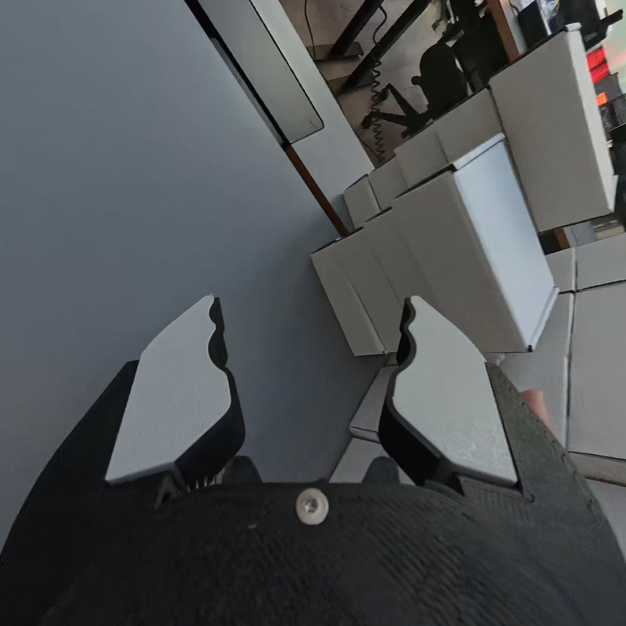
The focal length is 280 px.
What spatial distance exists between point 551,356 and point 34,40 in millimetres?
537

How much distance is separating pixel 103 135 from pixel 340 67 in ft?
6.617

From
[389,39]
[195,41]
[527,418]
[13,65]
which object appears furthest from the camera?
[389,39]

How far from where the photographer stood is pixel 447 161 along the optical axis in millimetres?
309

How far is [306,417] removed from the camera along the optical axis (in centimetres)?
33.2

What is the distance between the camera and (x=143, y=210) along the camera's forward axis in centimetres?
26.4

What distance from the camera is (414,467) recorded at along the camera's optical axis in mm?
69

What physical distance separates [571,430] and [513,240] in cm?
15.0

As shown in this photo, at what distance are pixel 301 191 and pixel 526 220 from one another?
0.264 m

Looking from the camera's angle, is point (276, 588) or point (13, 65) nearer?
point (276, 588)

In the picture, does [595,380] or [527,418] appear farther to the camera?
[595,380]

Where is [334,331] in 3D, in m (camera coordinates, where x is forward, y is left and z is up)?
(0.383, -0.029, -0.025)

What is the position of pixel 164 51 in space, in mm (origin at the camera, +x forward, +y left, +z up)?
(302, 162, 285)

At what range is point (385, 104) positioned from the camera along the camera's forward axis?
1.981 metres

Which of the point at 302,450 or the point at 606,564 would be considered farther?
the point at 302,450

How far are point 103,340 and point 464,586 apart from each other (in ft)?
0.890

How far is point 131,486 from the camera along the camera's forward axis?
2.22 inches

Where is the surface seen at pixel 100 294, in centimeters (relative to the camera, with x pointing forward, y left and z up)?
(23.4, 17.8, 1.6)

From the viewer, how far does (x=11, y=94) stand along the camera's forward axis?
21.9 centimetres

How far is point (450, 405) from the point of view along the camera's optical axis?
0.073m

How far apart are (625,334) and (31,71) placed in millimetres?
550

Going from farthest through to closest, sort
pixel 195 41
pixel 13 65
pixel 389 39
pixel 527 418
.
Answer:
1. pixel 389 39
2. pixel 195 41
3. pixel 13 65
4. pixel 527 418

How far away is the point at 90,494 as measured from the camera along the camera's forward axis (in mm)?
55
